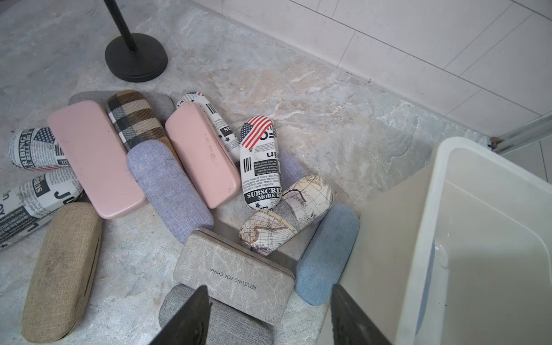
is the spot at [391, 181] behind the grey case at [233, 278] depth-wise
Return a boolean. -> true
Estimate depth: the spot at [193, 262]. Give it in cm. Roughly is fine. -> 26
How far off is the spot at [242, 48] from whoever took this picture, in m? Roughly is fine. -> 0.48
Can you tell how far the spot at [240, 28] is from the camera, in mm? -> 498
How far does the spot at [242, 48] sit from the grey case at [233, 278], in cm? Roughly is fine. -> 48
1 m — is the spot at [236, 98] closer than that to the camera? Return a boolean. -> true
